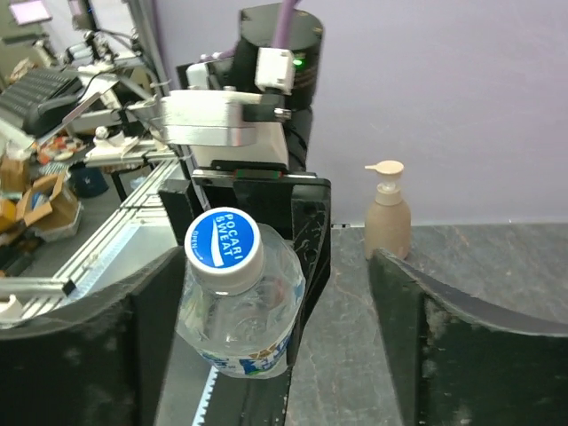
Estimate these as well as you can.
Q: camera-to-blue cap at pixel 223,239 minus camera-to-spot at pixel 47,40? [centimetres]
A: -343.8 cm
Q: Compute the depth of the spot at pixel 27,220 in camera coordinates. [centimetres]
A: 226.9 cm
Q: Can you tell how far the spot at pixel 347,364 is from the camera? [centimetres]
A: 53.0 cm
